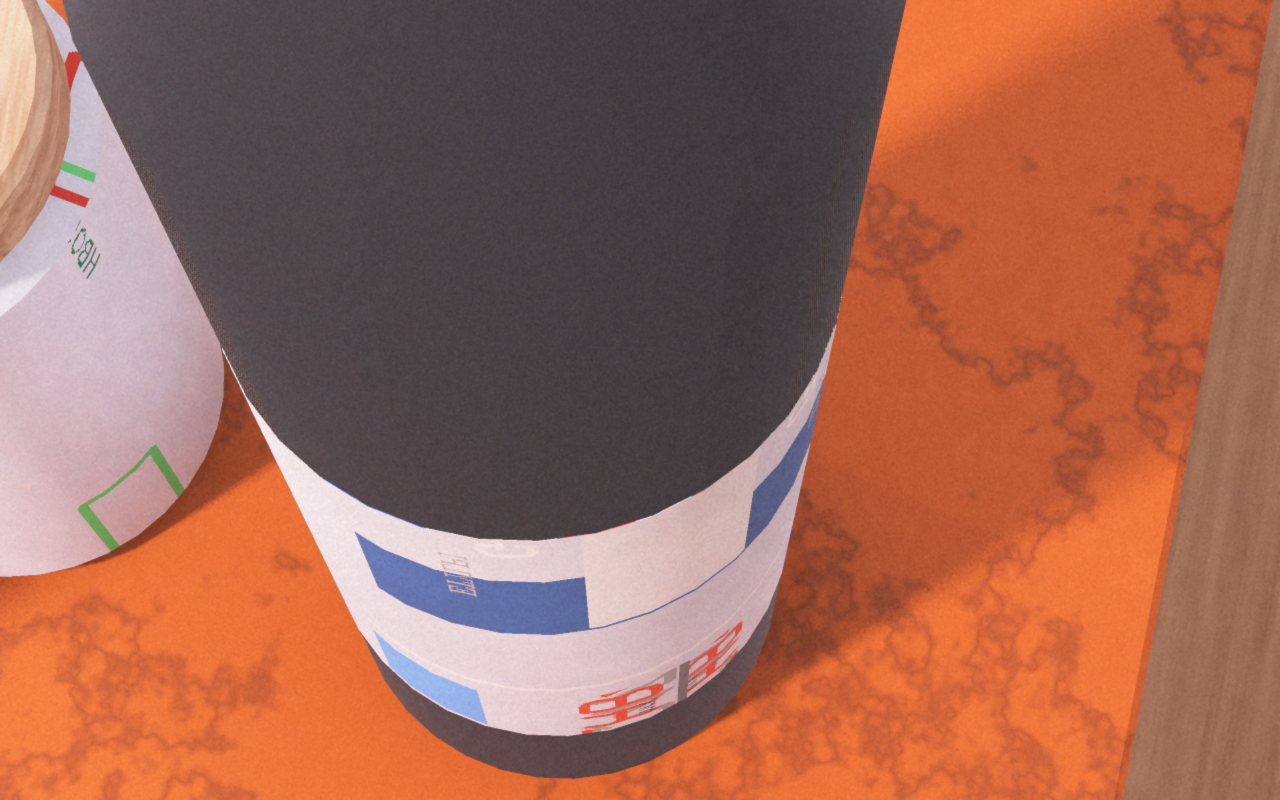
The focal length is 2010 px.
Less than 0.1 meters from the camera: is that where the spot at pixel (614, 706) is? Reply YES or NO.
NO.

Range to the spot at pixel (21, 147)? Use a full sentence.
In camera coordinates, the spot at pixel (21, 147) has a depth of 0.310 meters.

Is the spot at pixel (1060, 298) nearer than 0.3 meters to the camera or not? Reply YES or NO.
NO.

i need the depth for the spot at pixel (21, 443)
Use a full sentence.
Relative to the camera, the spot at pixel (21, 443) sits at a depth of 0.357 meters.

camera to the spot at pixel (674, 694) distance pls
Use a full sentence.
The spot at pixel (674, 694) sits 0.362 meters from the camera.

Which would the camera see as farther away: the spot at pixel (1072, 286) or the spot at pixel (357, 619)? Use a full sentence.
Between the spot at pixel (1072, 286) and the spot at pixel (357, 619), the greater distance from the camera belongs to the spot at pixel (1072, 286).

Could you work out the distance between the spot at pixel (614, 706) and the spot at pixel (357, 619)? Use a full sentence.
Measured point to point, the spot at pixel (614, 706) and the spot at pixel (357, 619) are 0.049 meters apart.

